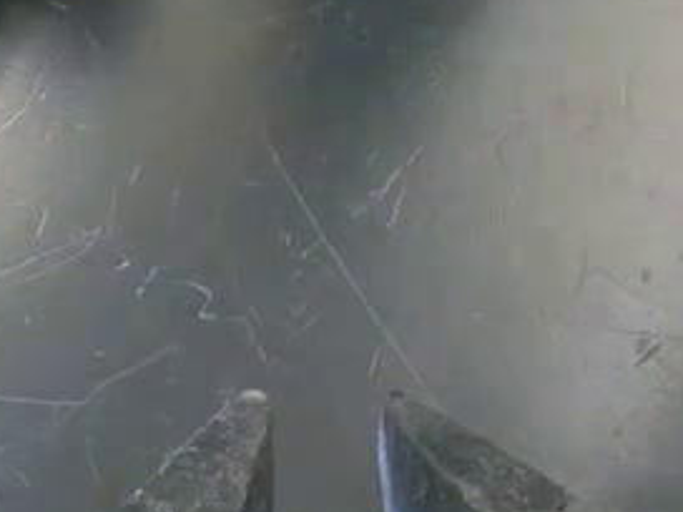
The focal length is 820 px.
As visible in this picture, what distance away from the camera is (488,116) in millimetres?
297

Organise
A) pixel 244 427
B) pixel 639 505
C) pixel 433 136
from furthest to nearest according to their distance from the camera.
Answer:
1. pixel 433 136
2. pixel 639 505
3. pixel 244 427

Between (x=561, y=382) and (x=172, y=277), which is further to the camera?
(x=172, y=277)

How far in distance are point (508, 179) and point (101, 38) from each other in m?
0.18

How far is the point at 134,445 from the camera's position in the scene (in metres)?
0.29

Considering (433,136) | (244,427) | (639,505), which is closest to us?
(244,427)

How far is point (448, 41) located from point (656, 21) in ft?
0.23

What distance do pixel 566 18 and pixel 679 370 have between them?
0.13 metres

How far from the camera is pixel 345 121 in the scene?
0.31m

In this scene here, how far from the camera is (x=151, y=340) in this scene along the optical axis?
0.989 feet

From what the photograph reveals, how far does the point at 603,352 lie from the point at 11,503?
222 mm

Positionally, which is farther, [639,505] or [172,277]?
[172,277]

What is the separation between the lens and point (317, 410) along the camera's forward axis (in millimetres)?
285

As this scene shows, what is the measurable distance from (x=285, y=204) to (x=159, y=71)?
80 millimetres

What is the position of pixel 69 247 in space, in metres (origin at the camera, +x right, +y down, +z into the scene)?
(-0.110, -0.004, 0.316)

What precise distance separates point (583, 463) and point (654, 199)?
3.52 inches

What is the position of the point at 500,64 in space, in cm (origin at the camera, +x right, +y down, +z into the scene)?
(5.6, -6.8, 30.0)

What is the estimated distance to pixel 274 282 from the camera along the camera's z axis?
29.8cm

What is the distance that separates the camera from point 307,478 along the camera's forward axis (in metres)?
0.28

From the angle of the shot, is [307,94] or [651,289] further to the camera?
[307,94]

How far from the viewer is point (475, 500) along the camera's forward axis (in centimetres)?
7.4

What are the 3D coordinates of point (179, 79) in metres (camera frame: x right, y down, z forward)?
(-0.066, -0.071, 0.323)

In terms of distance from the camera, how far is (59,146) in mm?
327
